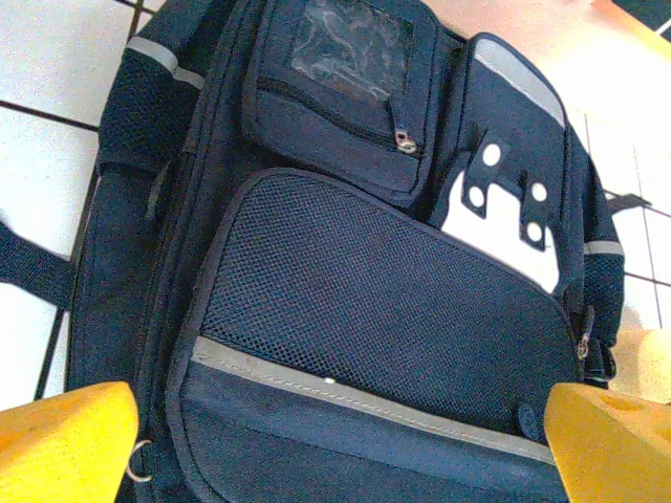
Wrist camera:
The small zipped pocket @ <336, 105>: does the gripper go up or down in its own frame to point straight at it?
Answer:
up
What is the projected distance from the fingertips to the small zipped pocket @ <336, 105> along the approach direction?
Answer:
19.8 cm
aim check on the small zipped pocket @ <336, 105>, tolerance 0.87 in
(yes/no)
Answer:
no
